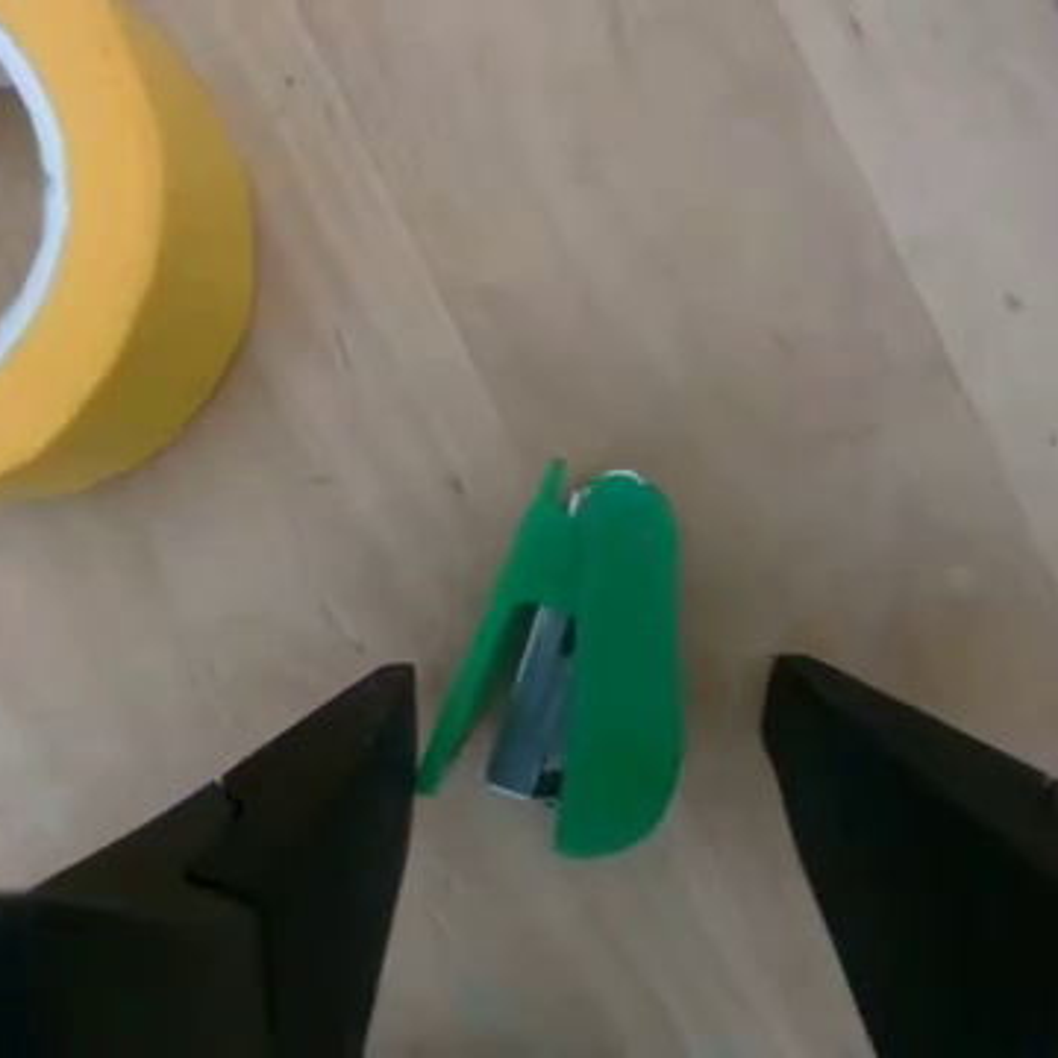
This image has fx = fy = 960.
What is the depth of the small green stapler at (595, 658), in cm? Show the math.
True size ≈ 3.3 cm
Opposite edges: (536, 797), (665, 498)
Size in pixels = √((665 − 536)² + (797 − 498)²) = 326 px
Depth = focal length × true size ÷ size in pixels = 960 × 3.3 ÷ 326 = 9.7 cm
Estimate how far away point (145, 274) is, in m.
0.084
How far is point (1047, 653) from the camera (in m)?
0.097
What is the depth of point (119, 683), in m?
0.110
